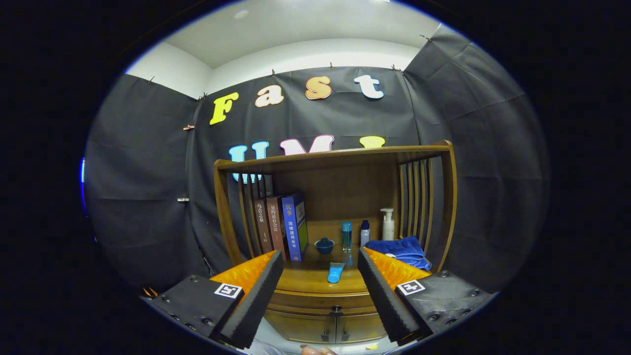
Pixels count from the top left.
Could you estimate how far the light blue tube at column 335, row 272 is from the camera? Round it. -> roughly 39cm
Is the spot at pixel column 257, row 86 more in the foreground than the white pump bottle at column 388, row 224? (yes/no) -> no
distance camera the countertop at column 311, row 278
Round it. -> roughly 39cm
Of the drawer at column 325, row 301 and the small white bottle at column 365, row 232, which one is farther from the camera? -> the small white bottle
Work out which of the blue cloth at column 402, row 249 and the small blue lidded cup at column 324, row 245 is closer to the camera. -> the blue cloth
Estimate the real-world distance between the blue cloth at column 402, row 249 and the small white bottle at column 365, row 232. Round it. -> roughly 17cm
